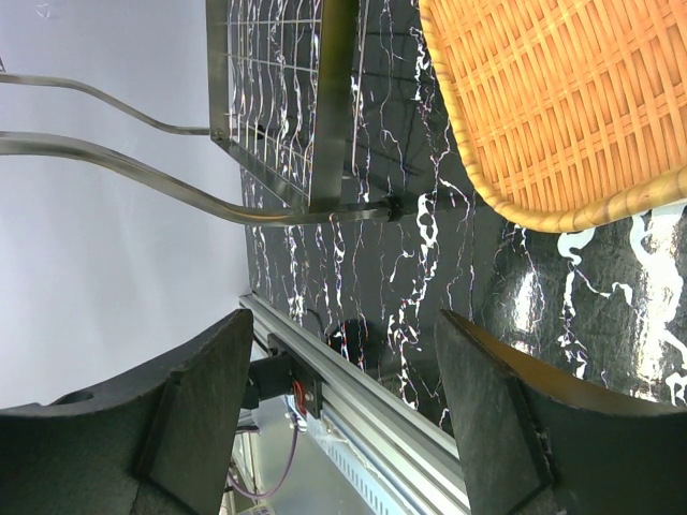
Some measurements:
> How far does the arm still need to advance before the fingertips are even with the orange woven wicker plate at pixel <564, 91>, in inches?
Along the gripper's pointing direction, the orange woven wicker plate at pixel <564, 91> lies ahead of the fingertips by 4.1 in.
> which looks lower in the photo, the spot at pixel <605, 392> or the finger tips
The spot at pixel <605, 392> is lower in the photo.
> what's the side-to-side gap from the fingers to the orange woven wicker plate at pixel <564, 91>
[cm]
The horizontal offset in the image from the tool tip to the orange woven wicker plate at pixel <564, 91> is 10.3 cm right.
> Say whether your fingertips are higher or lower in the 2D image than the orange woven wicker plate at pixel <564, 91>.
The fingertips are lower in the 2D image.
